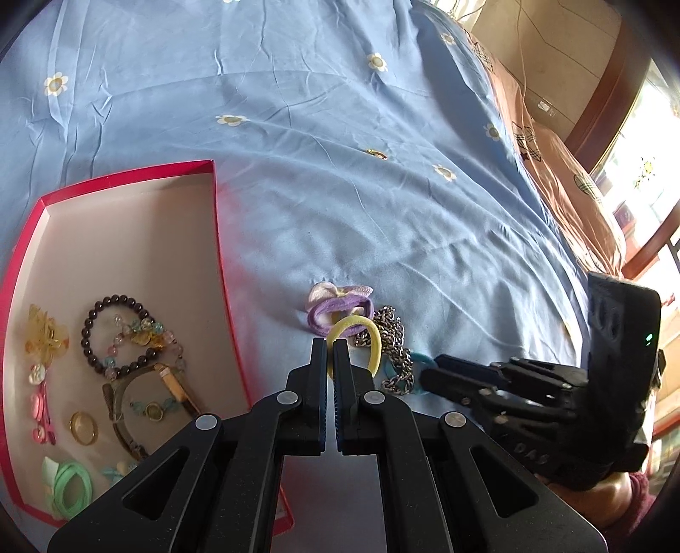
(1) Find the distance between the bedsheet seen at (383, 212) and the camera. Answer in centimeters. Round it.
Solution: 26 cm
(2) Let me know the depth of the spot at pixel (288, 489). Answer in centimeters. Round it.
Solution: 11 cm
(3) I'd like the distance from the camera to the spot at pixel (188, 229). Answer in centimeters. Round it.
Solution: 19 cm
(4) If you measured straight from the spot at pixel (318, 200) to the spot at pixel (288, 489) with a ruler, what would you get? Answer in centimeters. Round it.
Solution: 24 cm
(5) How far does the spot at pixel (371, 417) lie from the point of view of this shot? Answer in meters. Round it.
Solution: 0.07 m
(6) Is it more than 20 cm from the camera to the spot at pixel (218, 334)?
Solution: no
